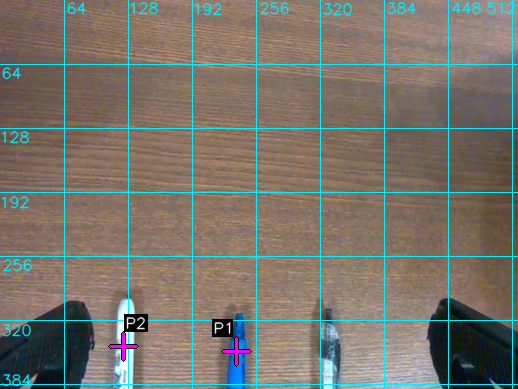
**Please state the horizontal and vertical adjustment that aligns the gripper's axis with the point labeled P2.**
About 9.3 cm left and 11.6 cm down.

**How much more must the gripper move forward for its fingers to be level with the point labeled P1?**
9.0 cm in the pointing direction.

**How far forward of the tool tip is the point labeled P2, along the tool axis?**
I'd say 8.9 cm.

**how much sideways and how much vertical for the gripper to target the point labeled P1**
Jog 1.9 cm left and 12.1 cm down.

